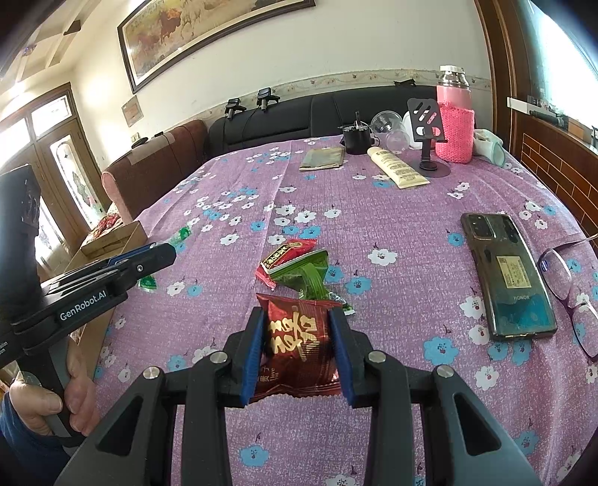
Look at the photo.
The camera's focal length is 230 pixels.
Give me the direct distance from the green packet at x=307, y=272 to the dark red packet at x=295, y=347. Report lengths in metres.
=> 0.082 metres
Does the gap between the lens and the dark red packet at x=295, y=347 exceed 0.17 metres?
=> Nope
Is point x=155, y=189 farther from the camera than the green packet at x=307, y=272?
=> Yep
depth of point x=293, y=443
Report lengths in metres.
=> 0.107 metres
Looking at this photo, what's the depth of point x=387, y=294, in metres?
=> 0.178 metres
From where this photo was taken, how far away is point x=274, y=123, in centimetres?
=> 132.4 centimetres
